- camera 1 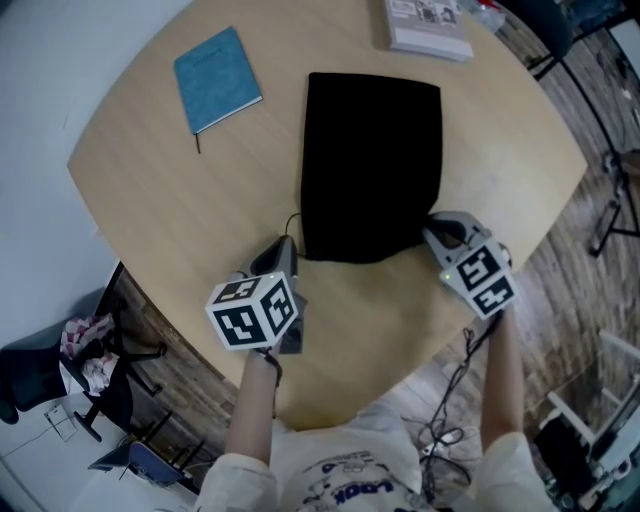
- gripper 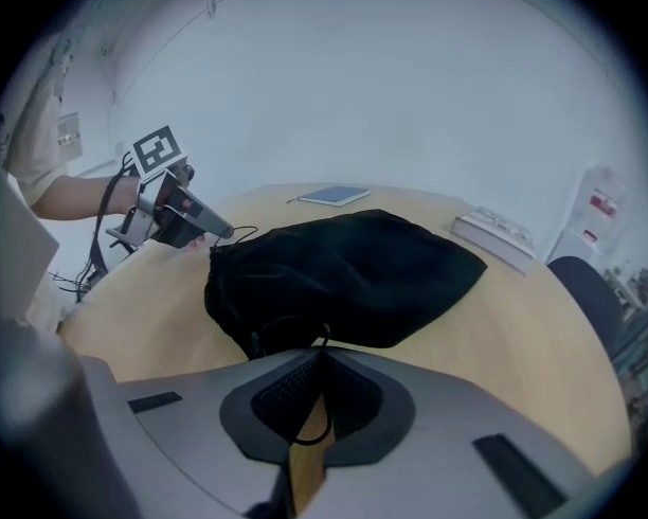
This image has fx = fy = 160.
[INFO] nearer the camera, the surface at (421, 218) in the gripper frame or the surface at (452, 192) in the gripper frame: The surface at (421, 218) in the gripper frame
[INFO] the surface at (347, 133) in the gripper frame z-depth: 595 millimeters
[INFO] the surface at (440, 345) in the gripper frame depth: 111 millimeters
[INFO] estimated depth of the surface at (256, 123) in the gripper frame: 638 millimeters
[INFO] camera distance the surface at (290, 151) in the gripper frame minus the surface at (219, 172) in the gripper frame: -108 millimeters
